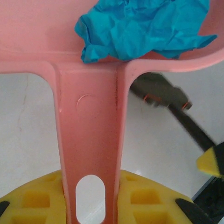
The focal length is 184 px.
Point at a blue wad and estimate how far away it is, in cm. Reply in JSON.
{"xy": [140, 28], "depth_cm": 7.5}
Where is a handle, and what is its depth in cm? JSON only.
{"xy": [89, 140], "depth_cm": 7.2}
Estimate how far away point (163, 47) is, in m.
0.078
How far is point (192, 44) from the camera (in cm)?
7.9
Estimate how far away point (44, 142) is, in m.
0.366
